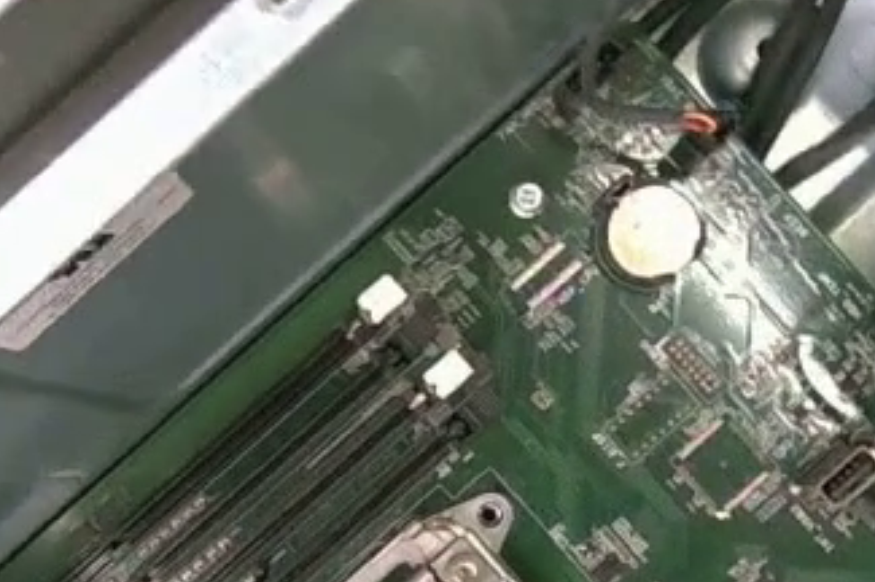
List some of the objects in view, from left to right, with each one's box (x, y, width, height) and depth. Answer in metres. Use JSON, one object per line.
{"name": "white plastic connector", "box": [358, 275, 51, 51], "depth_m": 0.218}
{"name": "white plastic connector", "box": [423, 350, 51, 51], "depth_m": 0.219}

